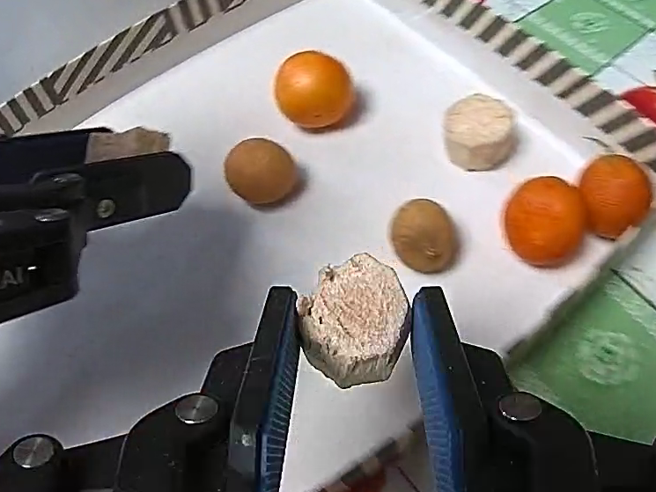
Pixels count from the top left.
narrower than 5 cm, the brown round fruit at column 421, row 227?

yes

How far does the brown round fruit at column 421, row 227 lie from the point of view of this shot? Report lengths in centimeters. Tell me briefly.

18.4 cm from the camera.

